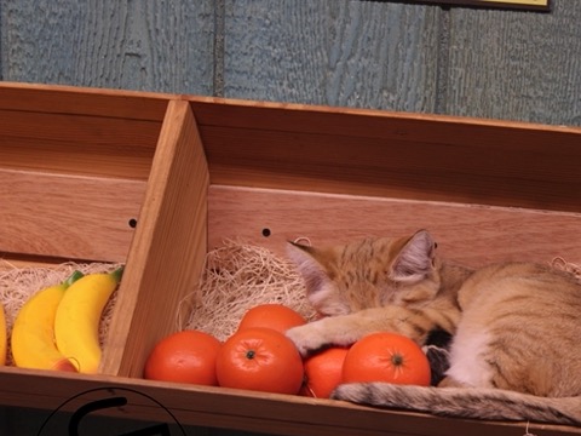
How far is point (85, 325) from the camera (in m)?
3.46
